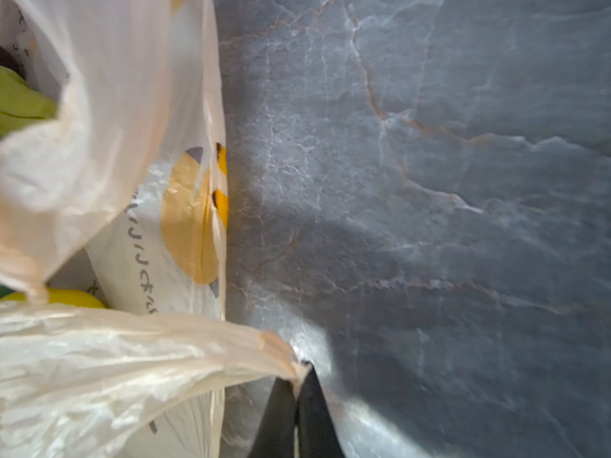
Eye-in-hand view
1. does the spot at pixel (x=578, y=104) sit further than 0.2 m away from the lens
no
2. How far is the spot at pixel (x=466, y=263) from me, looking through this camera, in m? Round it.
The depth is 0.09 m.
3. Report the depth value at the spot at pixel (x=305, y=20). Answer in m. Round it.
About 0.11 m.
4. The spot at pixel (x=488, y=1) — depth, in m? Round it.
About 0.09 m from the camera.
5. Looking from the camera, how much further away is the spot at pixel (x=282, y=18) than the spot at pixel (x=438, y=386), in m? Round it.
Something like 0.02 m.
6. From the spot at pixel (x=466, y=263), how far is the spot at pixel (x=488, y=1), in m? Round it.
The distance is about 0.07 m.
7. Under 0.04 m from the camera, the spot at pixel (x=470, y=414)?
no
